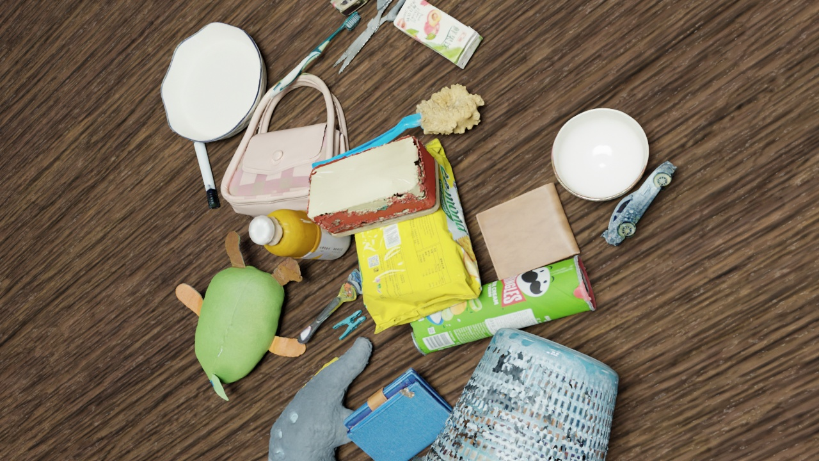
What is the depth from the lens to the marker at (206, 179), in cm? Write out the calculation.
Edges: (199, 142), (215, 208)
Real size parallel to the image plane: about 11.8 cm
Apparent size = sqrt((215 - 199)^2 + (208 - 142)^2) = 68 px
Focal length: about 590 px
Distance = focal length * real size / apparent size = 590 * 11.8 / 68 = 102.4 cm
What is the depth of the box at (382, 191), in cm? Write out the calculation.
Edges: (307, 207), (437, 170)
Real size parallel to the image plane: about 17.5 cm
Apparent size = sqrt((437 - 307)^2 + (207 - 170)^2) = 135 px
Distance = focal length * real size / apparent size = 590 * 17.5 / 135 = 76.5 cm
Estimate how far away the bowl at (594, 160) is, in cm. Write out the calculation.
Edges: (551, 154), (648, 154)
Real size parallel to the image plane: about 12.2 cm
Apparent size = 648 - 551 = 97 px
Distance = focal length * real size / apparent size = 590 * 12.2 / 97 = 74.2 cm
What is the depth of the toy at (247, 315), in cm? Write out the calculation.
Edges: (227, 234), (302, 354)
Real size parallel to the image plane: about 22.0 cm
Apparent size = sqrt((302 - 227)^2 + (354 - 234)^2) = 142 px
Distance = focal length * real size / apparent size = 590 * 22.0 / 142 = 91.4 cm
